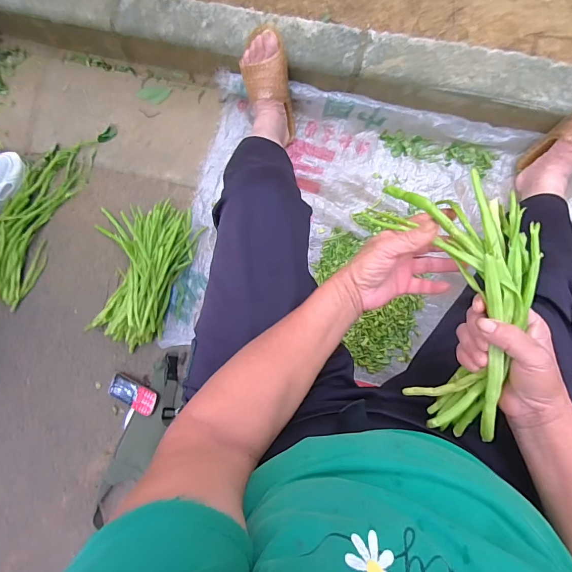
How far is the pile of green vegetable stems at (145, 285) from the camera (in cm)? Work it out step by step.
Opposite edges: (165, 200), (121, 342)
Real size across the line of sight ~ 30.6 cm
Size in pixels = sqrt((165 - 121)**2 + (342 - 200)**2) = 149 px
Focal length ~ 360 px
Depth = focal length * real size / size in pixels = 360 * 30.6 / 149 = 73.9 cm
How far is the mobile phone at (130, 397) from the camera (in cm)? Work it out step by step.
Opposite edges: (110, 383), (156, 407)
Real size across the line of sight ~ 11.0 cm
Size in pixels = sqrt((156 - 110)**2 + (407 - 383)**2) = 52 px
Depth = focal length * real size / size in pixels = 360 * 11.0 / 52 = 76.2 cm
